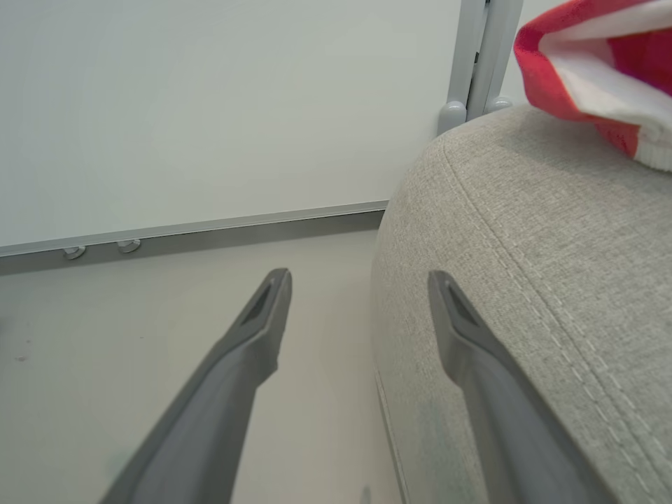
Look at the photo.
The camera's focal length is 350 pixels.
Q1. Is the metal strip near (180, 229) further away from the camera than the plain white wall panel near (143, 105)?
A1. Yes.

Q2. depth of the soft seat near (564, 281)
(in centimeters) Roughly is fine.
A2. Approximately 13 centimetres.

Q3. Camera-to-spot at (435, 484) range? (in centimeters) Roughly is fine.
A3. Approximately 16 centimetres.

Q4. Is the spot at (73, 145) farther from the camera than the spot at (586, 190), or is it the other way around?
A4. The spot at (73, 145).

